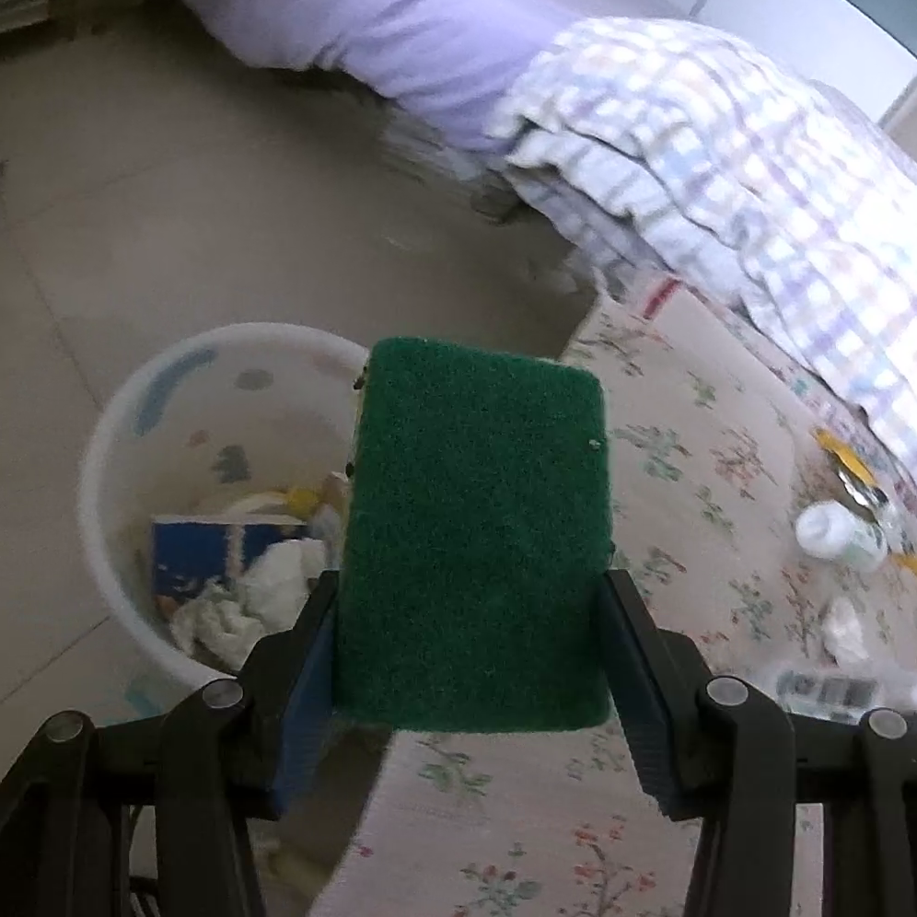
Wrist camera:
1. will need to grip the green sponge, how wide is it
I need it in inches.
Looks like 2.3 inches.
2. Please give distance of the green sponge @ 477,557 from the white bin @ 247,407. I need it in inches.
Around 9.7 inches.
